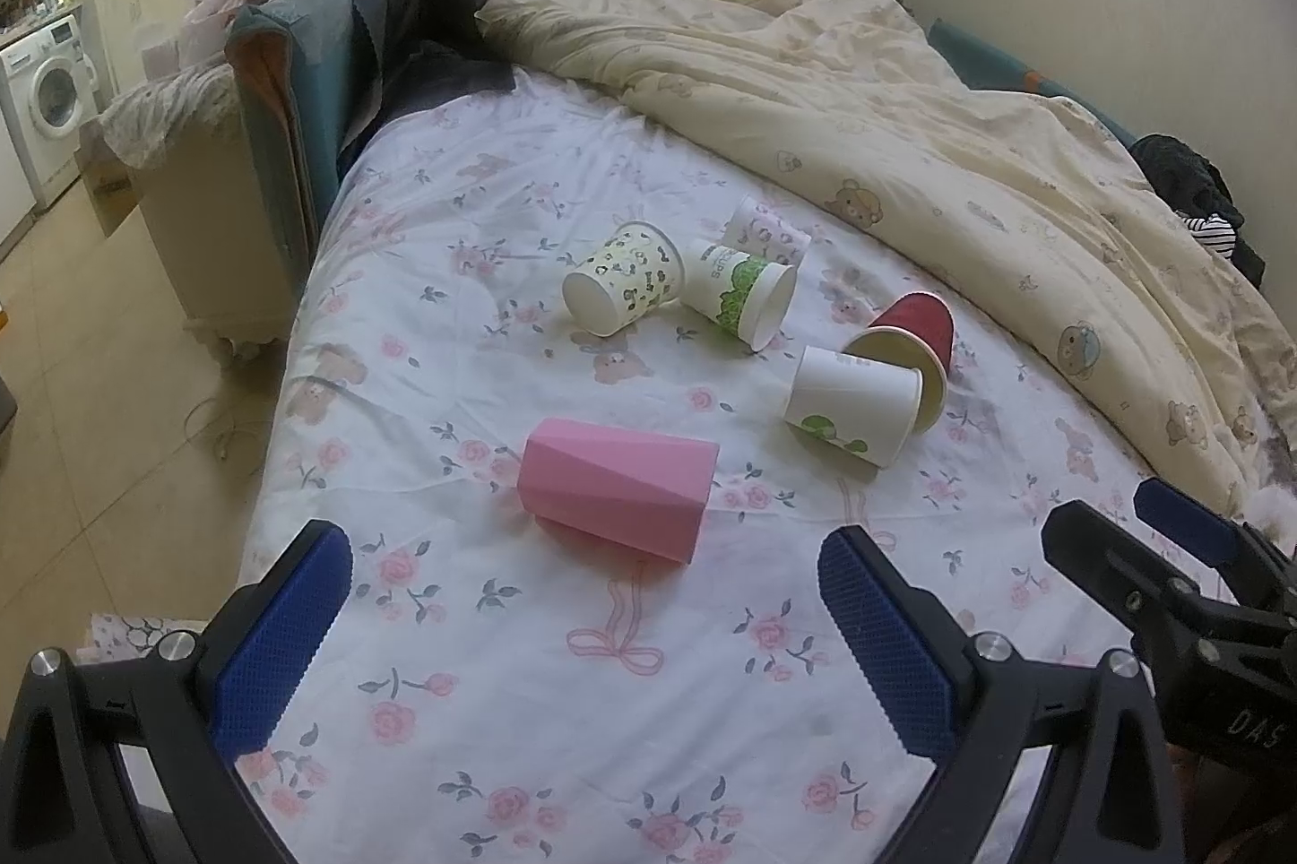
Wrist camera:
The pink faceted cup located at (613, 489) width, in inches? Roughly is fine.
2 inches

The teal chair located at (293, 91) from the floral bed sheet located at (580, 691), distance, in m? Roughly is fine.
0.50 meters

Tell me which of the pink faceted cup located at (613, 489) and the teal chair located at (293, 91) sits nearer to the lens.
the pink faceted cup

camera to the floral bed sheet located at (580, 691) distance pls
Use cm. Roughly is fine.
23 centimeters

